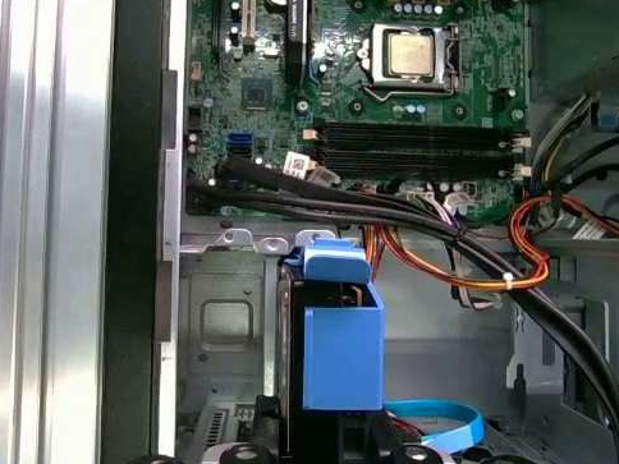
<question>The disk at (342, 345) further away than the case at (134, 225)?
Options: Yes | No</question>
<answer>No</answer>
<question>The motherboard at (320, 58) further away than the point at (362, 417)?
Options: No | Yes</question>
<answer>Yes</answer>
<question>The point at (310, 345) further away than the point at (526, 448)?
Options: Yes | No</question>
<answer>No</answer>
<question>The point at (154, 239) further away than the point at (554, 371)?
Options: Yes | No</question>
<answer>No</answer>
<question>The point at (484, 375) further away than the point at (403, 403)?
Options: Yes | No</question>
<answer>Yes</answer>
